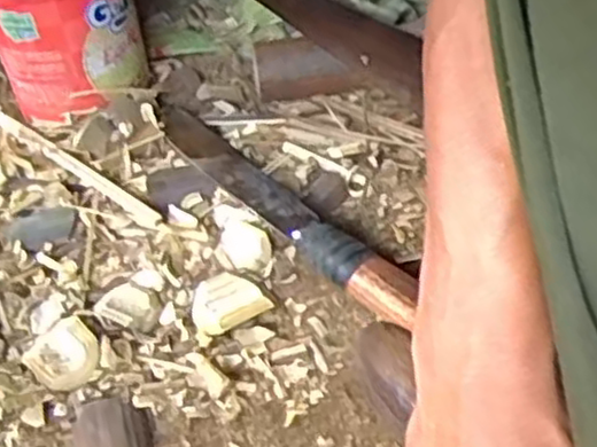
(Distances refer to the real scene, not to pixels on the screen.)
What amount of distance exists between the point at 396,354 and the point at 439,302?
8.6cm

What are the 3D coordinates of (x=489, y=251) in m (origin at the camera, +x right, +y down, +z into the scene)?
(0.071, 0.010, 0.311)

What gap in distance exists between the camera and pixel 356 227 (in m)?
0.687

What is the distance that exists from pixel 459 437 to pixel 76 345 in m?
0.350

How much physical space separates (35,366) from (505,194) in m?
0.386

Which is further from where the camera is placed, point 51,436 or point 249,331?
point 249,331

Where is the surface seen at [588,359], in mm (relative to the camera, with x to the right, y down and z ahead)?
(91, 43, 265)

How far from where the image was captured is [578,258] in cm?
25.7

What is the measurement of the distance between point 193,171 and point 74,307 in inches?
6.45

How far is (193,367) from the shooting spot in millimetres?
577

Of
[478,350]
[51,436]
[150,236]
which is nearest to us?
[478,350]

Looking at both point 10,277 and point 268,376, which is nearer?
point 268,376

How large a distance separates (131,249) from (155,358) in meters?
0.118

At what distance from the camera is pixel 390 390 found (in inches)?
15.65

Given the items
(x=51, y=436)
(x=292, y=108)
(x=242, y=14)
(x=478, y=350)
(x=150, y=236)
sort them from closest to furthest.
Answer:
(x=478, y=350)
(x=51, y=436)
(x=150, y=236)
(x=292, y=108)
(x=242, y=14)

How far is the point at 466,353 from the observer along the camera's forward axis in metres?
0.312

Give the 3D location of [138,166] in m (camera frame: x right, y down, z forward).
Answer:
(-0.137, -0.049, 0.719)

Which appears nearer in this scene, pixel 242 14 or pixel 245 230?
pixel 245 230

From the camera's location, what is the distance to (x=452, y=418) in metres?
0.314

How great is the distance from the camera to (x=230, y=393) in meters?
0.563

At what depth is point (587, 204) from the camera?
0.245 meters

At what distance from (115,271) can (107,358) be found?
9.6cm

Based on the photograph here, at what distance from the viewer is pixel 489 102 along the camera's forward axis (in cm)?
31.6
